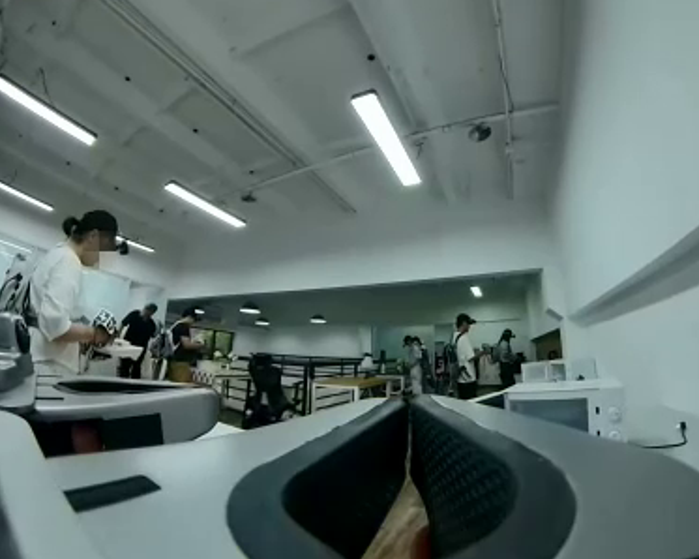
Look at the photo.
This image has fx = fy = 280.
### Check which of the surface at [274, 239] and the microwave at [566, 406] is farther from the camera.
surface at [274, 239]

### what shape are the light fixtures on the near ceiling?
They're long, narrow rectangular bars.

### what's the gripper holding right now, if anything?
There's something tan or light brown, maybe wooden, low between the dark textured pads, but I can't tell if it's actually gripped.

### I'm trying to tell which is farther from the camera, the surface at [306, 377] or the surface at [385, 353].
surface at [385, 353]

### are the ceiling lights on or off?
The ceiling lights are on.

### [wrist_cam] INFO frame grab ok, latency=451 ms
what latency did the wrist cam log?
451 ms

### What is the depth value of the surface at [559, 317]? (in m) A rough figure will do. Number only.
2.7

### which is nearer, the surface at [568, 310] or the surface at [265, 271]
surface at [568, 310]

